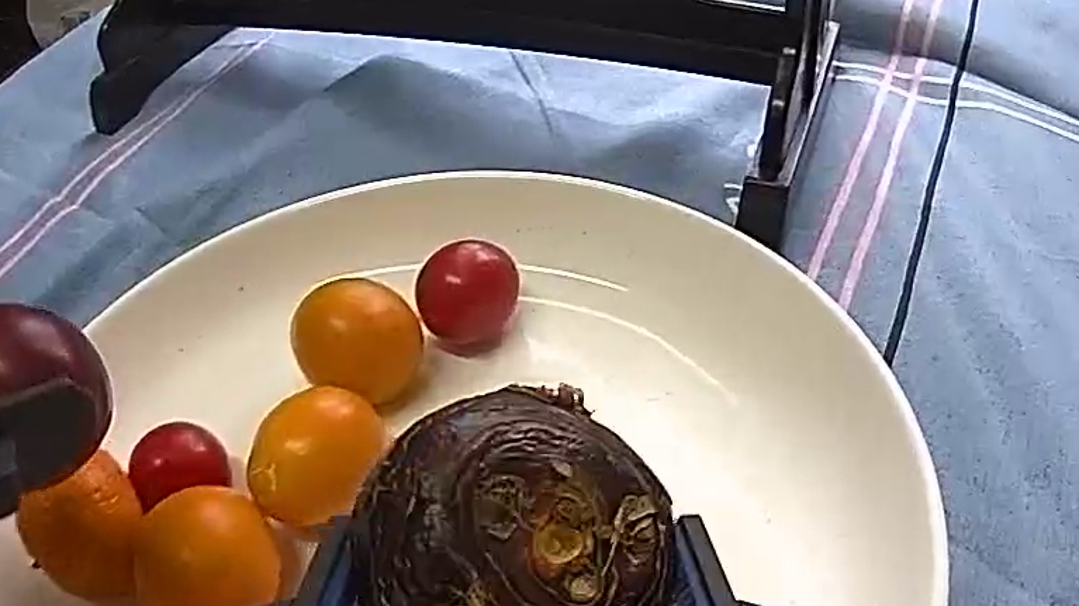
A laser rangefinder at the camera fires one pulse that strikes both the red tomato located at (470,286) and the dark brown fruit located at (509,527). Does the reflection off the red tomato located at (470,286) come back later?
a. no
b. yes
b

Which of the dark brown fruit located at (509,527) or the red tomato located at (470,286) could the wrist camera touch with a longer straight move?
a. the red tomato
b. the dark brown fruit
a

